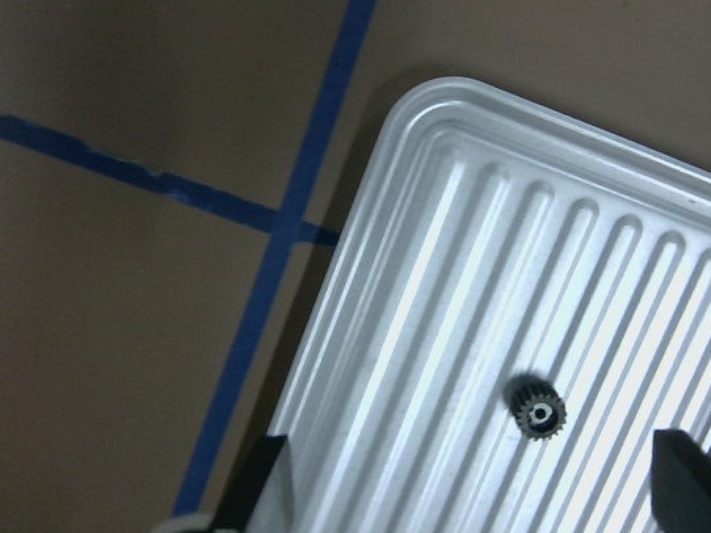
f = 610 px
the metal tray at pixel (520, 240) fingertip range: 0.109 m
